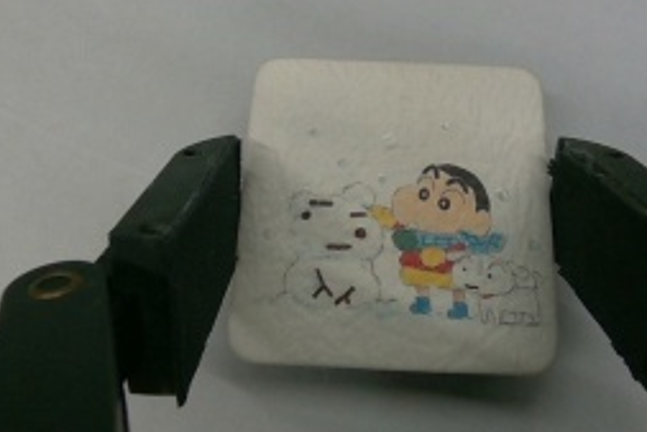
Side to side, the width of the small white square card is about 51 millimetres.
